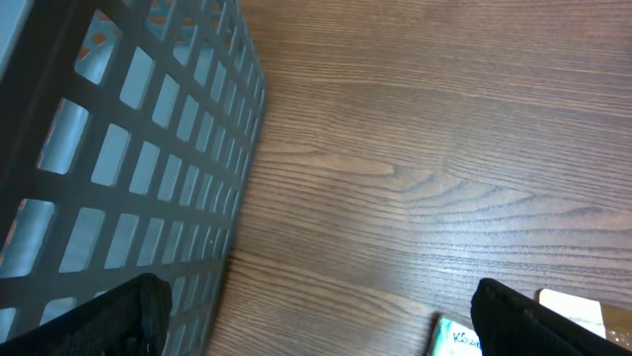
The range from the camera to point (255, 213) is 13.4 inches.
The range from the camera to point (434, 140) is 12.8 inches.
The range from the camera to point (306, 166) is 13.4 inches.
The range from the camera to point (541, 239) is 11.4 inches.
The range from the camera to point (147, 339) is 3.5 inches.
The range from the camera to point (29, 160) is 4.2 inches.
